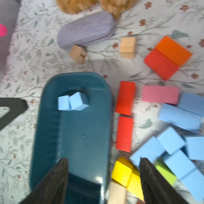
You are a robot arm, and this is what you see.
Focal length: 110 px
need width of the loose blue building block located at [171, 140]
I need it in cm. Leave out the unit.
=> 3.0
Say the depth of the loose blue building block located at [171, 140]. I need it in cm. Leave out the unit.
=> 18.5
